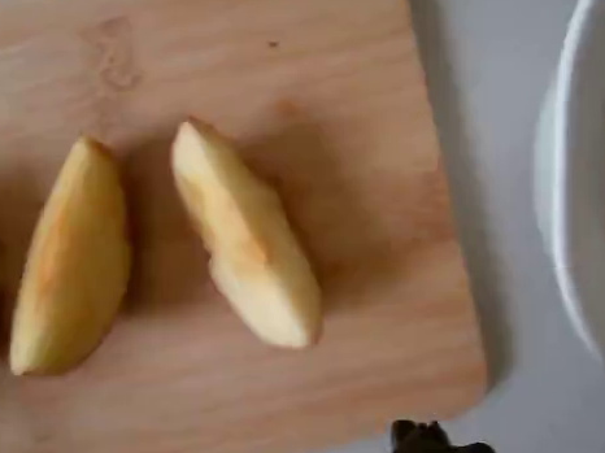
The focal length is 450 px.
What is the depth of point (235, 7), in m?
0.175
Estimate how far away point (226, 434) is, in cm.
17.7
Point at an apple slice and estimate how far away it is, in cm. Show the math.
Location: (247, 235)
Opposite edges: (189, 121), (298, 348)
Apparent size = √((298 - 189)² + (348 - 121)²) = 252 px
Actual size ≈ 8.6 cm
Depth = focal length · actual size / apparent size = 450 · 8.6 / 252 = 15.4 cm
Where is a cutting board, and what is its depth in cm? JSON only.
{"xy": [286, 72], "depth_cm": 17.4}
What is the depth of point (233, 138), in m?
0.176
